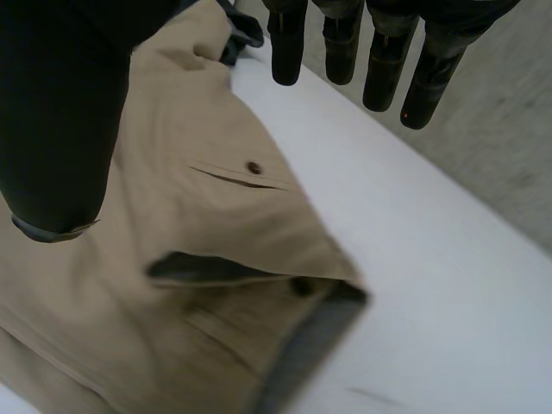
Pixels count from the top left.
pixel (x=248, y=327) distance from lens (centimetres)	23
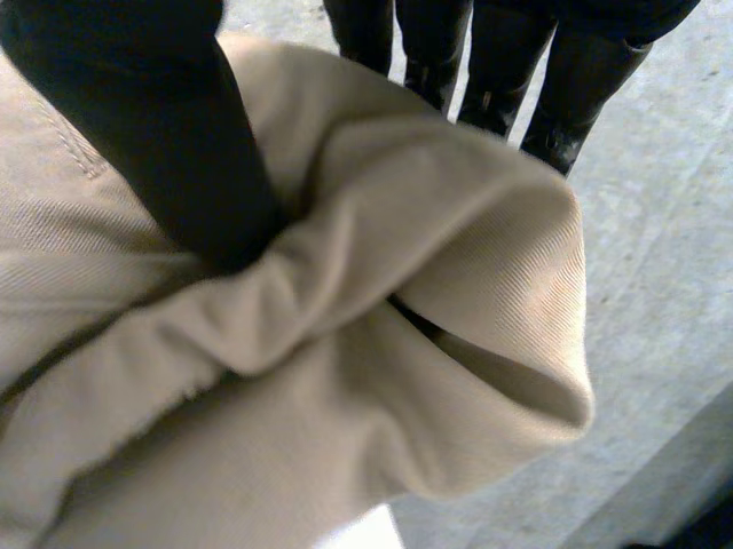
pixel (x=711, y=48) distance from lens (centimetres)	57
